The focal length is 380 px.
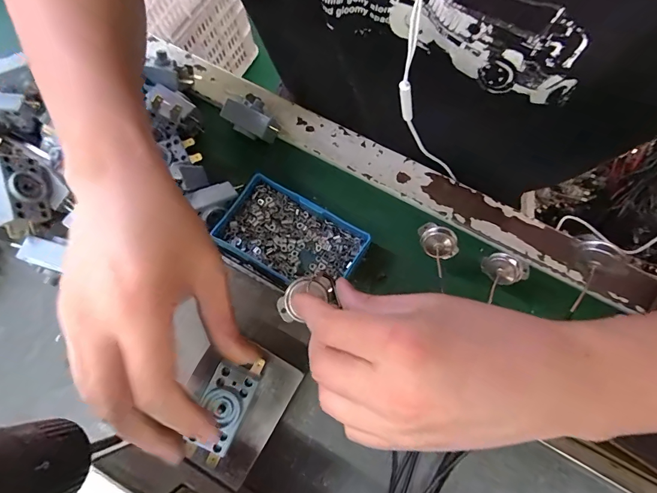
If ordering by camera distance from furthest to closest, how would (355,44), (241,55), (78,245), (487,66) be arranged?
(241,55) → (355,44) → (487,66) → (78,245)

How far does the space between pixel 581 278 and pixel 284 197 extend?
10.18 inches

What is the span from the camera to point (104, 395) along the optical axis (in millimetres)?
173

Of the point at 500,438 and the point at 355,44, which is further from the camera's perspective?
the point at 355,44

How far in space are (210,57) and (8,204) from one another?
3.089 ft

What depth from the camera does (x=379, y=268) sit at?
0.33m

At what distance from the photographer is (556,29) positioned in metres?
0.20

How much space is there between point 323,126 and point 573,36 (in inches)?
8.41

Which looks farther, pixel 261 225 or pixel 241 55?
pixel 241 55

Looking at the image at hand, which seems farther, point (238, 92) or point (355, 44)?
point (238, 92)

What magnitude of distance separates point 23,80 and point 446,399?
16.29 inches

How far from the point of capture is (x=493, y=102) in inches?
16.98

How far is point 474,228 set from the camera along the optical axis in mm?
329

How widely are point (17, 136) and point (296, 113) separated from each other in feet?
0.82

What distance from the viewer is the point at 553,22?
0.20 meters

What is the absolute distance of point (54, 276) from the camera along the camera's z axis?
287 mm

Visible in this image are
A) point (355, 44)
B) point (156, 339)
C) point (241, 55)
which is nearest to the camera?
point (156, 339)

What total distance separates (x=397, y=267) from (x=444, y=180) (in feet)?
0.30

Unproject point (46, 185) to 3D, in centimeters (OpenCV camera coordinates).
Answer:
(-20.7, -4.5, 28.3)

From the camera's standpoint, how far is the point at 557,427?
0.17 meters

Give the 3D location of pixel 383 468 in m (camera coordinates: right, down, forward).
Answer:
(0.037, 0.148, 0.253)

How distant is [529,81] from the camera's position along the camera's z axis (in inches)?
9.04

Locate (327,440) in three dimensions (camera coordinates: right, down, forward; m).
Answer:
(0.000, 0.133, 0.260)
